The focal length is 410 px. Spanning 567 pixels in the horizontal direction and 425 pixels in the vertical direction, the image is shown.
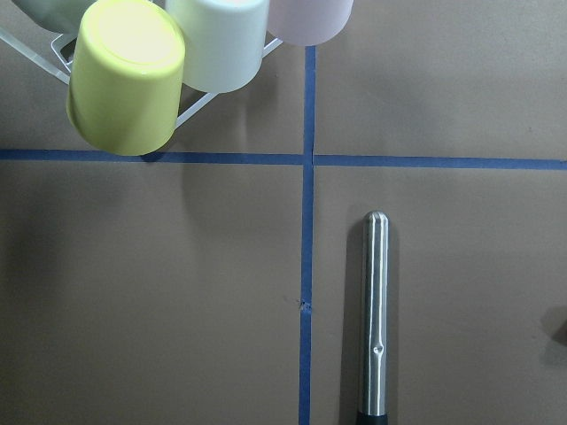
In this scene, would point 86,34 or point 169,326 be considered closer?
point 86,34

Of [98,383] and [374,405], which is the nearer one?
[374,405]

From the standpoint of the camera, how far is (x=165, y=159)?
1.244 ft

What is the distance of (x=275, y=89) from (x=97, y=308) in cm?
25.7

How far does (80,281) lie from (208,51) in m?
0.241

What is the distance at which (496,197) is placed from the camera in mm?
378

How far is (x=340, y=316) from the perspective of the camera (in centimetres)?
37.2

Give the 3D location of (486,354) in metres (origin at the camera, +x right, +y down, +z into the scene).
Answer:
(0.183, 0.126, 0.371)

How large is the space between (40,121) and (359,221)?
309 millimetres

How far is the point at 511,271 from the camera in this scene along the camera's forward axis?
37.4 cm

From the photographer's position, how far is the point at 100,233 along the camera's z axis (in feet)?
1.231

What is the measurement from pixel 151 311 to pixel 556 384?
14.64 inches

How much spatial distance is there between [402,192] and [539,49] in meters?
0.189

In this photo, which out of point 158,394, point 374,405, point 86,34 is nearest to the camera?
point 86,34

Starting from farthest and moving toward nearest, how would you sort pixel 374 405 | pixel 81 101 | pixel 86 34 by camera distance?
pixel 374 405 > pixel 81 101 > pixel 86 34

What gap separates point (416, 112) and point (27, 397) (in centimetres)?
43.9

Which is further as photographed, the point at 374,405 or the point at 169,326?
the point at 169,326

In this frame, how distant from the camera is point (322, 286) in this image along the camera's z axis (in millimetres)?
373

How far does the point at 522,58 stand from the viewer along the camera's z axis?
0.384m

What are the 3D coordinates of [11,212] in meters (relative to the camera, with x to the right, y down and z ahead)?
(-0.250, -0.003, 0.376)

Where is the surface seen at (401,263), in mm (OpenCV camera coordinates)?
(107, 44, 375)

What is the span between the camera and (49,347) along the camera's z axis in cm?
37.0

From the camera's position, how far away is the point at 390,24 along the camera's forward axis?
386 millimetres
